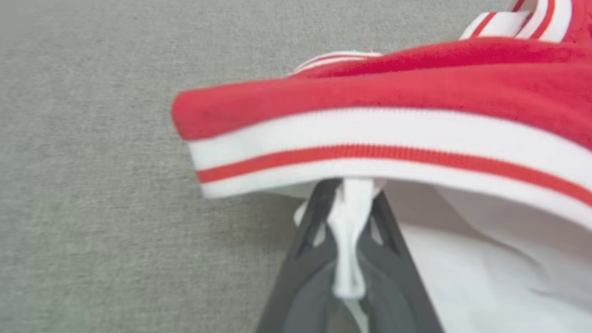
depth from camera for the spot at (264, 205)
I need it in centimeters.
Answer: It's 15.0 cm away.
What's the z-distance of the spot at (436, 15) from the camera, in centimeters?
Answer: It's roughly 23.0 cm from the lens.
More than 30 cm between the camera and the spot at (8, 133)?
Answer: no
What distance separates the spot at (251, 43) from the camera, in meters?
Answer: Estimated at 0.218 m.
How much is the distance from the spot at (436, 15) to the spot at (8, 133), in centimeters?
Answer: Just about 21.4 cm.
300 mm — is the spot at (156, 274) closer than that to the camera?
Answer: yes
